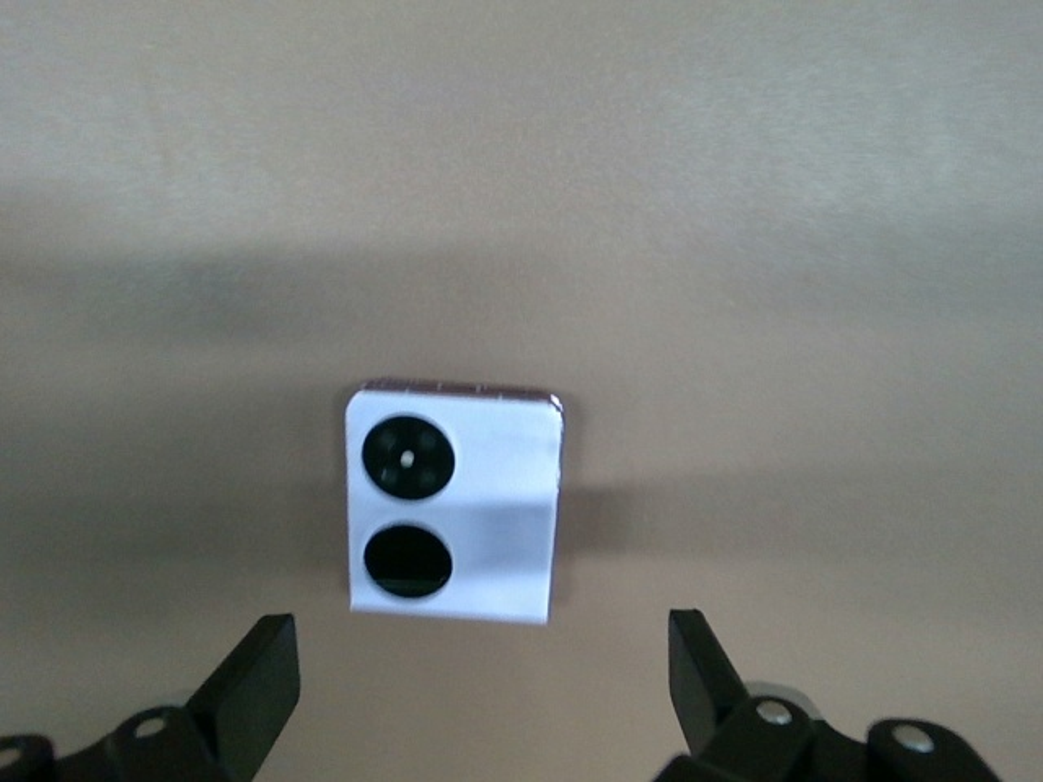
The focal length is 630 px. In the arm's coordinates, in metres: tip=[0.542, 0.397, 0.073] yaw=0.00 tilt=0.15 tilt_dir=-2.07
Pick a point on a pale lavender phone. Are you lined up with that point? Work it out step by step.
Pale lavender phone: at (489, 491)
Spot straight below the gripper: (503, 528)
Error right in the picture ≈ -0.005 m
Error up in the picture ≈ 0.013 m
Picture right, in the arm's axes = (cos(yaw), sin(yaw)) = (cos(0.00), sin(0.00)) = (1.000, 0.000)
Picture up, in the arm's axes = (-sin(yaw), cos(yaw)) = (0.000, 1.000)
Move = error right × picture right + error up × picture up = -0.005 × (1.000, 0.000) + 0.013 × (0.000, 1.000) = (-0.005, 0.013) m
New position = tip + move = (0.542, 0.397) + (-0.005, 0.013) = (0.537, 0.410) m
Length of the move = √((-0.005)² + 0.013²) = 0.014 m
Lined up (within 0.02 m)? 0.014 < 0.02, so yes
